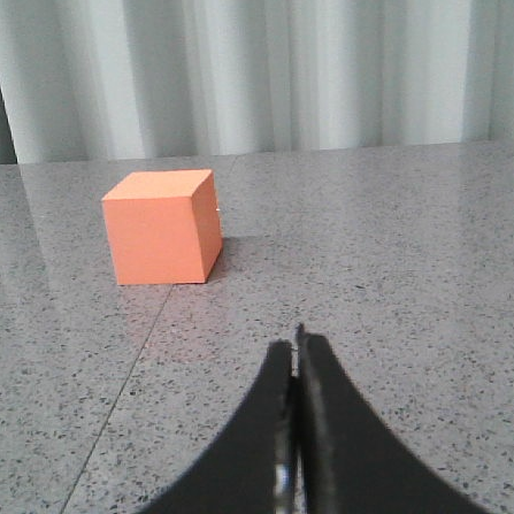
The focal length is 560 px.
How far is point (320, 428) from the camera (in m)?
0.080
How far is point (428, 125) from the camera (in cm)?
70.5
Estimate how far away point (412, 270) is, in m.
0.377
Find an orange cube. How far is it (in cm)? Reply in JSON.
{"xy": [160, 228], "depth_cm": 36.9}
